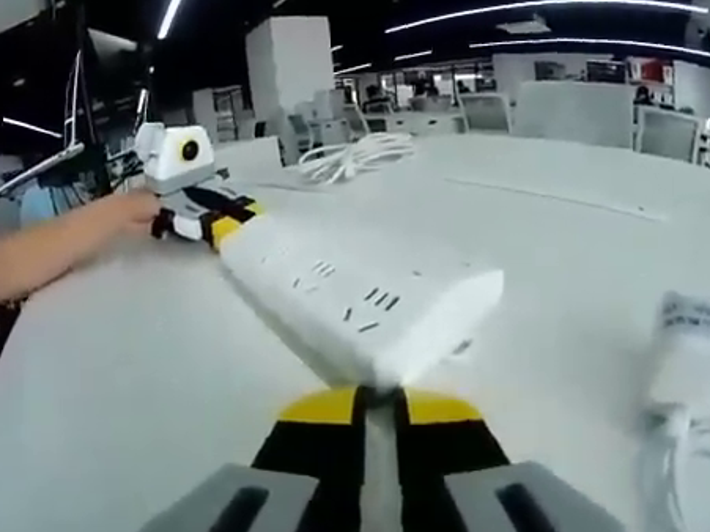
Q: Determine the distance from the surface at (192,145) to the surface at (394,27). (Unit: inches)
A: My estimate is 214.4 inches.
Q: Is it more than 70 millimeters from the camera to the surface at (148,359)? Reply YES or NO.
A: YES
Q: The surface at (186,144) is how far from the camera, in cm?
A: Approximately 29.2 centimeters.
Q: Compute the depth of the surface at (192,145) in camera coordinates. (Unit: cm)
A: I'd estimate 29.8 centimeters.
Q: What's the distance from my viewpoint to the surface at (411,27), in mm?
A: Estimated at 4281 millimeters.
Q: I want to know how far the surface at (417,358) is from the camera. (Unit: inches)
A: I'd say 5.2 inches.
